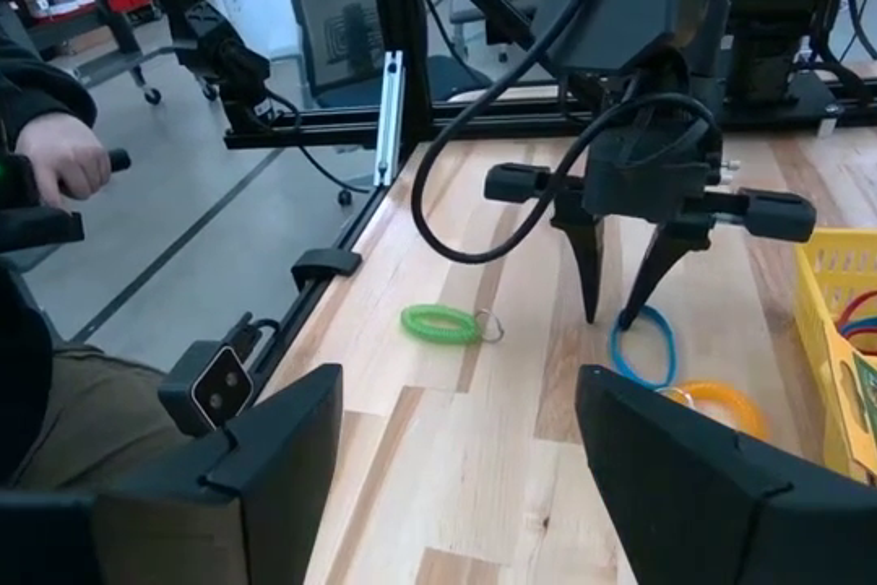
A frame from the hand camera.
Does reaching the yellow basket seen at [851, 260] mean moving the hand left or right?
right
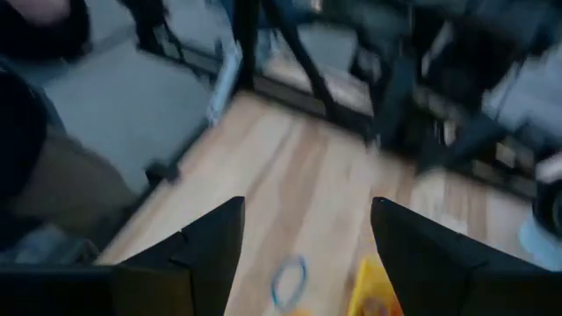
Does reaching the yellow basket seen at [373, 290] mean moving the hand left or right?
right
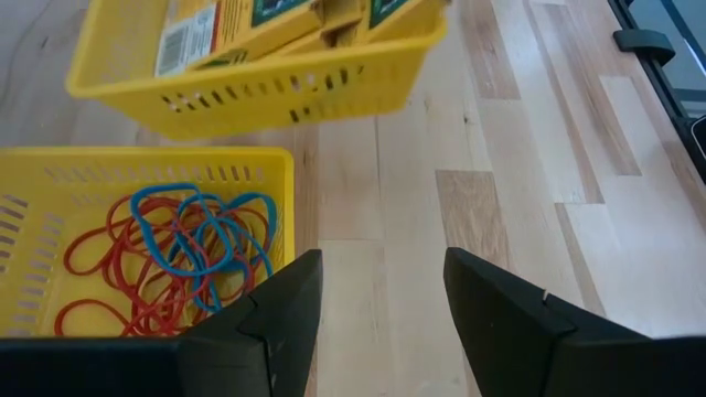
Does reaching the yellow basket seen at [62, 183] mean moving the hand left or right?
left
